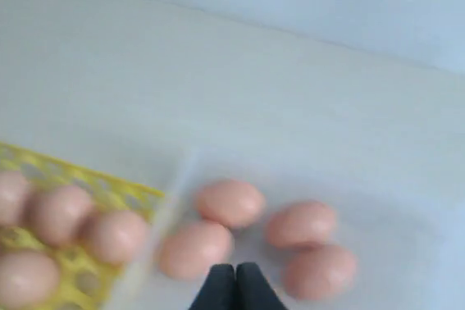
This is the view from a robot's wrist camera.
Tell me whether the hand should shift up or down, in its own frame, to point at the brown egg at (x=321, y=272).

down

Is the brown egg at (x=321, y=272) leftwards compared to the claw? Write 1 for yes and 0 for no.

0

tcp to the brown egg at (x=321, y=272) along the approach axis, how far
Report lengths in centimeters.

~15.3 centimeters

